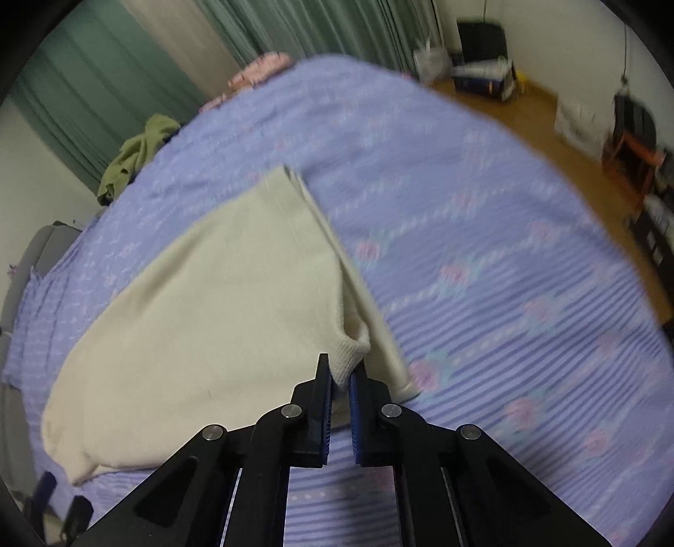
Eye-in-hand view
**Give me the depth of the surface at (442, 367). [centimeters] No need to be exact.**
I'd estimate 13 centimeters.

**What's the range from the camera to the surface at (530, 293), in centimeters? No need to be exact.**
13 centimeters, roughly.

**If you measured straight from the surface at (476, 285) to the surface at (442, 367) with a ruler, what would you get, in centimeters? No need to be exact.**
Looks like 6 centimeters.

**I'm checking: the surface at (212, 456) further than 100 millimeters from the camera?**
Nope.

